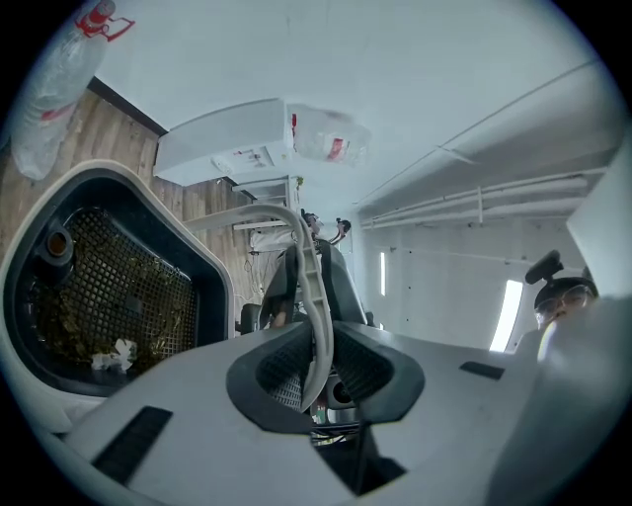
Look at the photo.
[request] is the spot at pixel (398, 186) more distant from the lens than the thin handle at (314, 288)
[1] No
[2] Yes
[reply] [2] Yes
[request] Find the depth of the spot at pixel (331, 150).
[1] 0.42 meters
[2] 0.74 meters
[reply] [2] 0.74 meters
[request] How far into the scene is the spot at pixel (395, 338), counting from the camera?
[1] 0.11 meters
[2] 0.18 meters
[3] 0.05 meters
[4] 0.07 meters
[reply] [4] 0.07 meters
